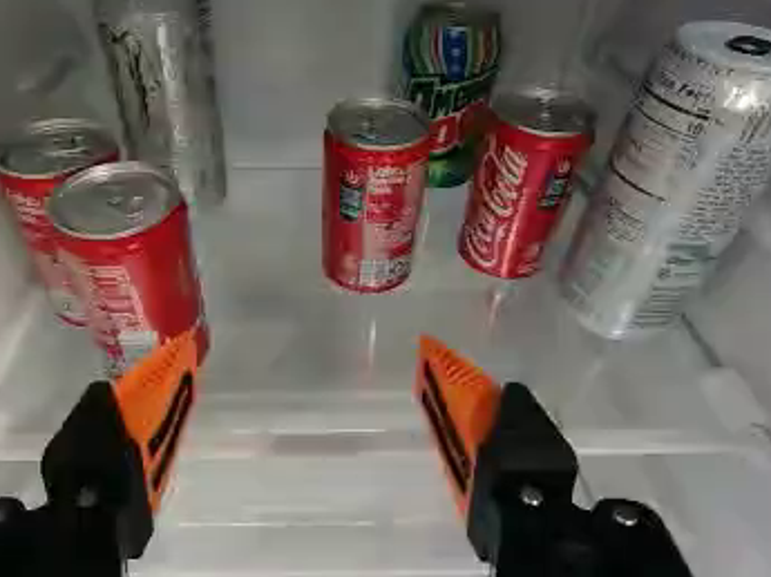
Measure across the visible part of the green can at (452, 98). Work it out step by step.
Actual size ≈ 12.1 cm
Endpoints: (452, 3), (452, 184)
Size in pixels = 184 − 3 = 181 px
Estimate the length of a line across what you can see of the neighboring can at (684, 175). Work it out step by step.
Actual size ≈ 6.3 cm
Endpoints: (620, 133), (743, 214)
Size in pixels = √((743 − 620)² + (214 − 133)²) = 147 px
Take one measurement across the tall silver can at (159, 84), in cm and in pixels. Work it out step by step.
Actual size ≈ 5.8 cm
Endpoints: (115, 89), (213, 80)
Size in pixels = √((213 − 115)² + (89 − 80)²) = 98 px
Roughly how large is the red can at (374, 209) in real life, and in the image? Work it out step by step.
Actual size ≈ 10.9 cm
Endpoints: (371, 292), (379, 100)
Size in pixels = √((379 − 371)² + (292 − 100)²) = 192 px
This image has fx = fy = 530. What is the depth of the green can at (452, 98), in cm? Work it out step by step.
Distance = focal length × actual size ÷ size in pixels = 530 × 12.1 ÷ 181 = 35.4 cm
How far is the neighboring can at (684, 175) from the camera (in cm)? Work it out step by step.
Distance = focal length × actual size ÷ size in pixels = 530 × 6.3 ÷ 147 = 22.7 cm
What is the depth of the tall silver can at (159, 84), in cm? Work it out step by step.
Distance = focal length × actual size ÷ size in pixels = 530 × 5.8 ÷ 98 = 31.4 cm
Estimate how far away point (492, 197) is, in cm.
30.5
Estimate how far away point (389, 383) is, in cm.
29.2
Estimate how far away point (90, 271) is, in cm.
22.4
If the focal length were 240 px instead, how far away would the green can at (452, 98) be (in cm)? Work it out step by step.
Distance = focal length × actual size ÷ size in pixels = 240 × 12.1 ÷ 181 = 16.0 cm
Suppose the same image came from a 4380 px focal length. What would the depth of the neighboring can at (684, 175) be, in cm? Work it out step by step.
Distance = focal length × actual size ÷ size in pixels = 4380 × 6.3 ÷ 147 = 187.7 cm
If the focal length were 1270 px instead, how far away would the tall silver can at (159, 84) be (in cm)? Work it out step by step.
Distance = focal length × actual size ÷ size in pixels = 1270 × 5.8 ÷ 98 = 75.2 cm
